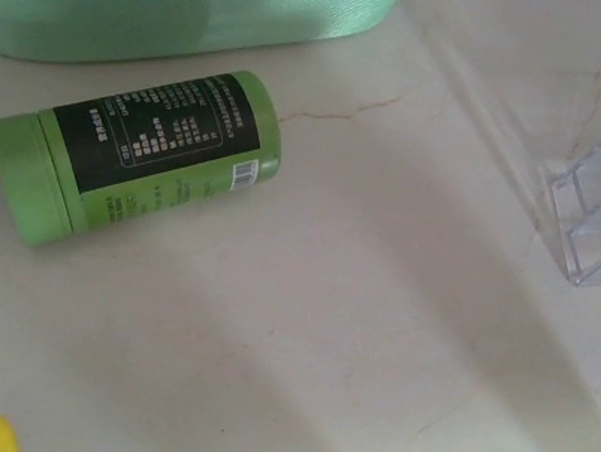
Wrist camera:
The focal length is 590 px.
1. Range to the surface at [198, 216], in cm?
26.9 centimetres
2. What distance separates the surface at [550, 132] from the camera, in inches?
13.8 inches
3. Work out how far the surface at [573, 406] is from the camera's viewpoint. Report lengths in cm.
31.5 centimetres
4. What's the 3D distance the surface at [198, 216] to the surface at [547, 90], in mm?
230 millimetres
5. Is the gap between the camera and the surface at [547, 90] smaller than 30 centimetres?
No
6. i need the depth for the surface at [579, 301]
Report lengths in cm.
33.0 centimetres
